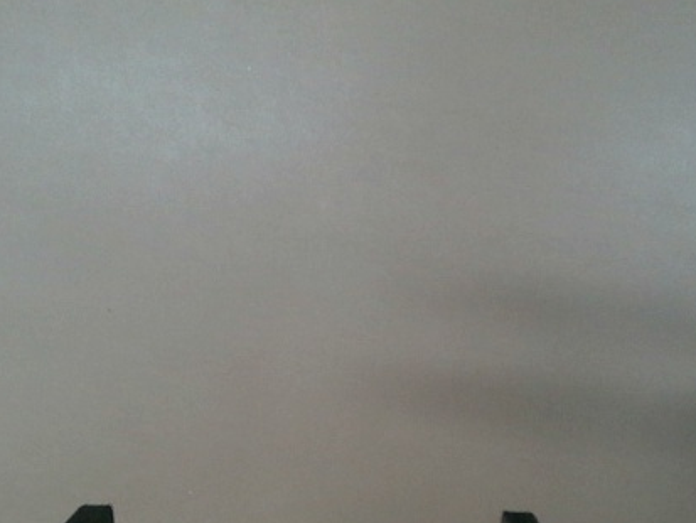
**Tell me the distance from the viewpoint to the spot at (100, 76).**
0.593 m

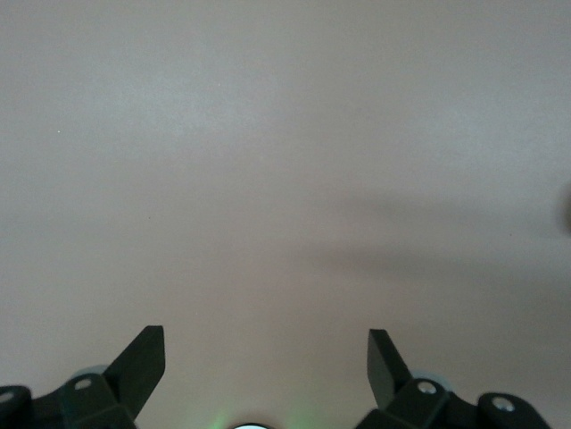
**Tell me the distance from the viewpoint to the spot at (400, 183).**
0.588 m

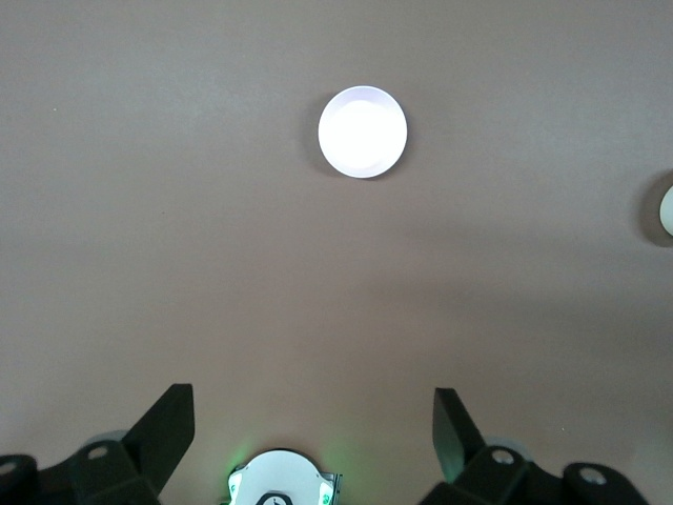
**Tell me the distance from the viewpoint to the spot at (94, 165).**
0.603 m

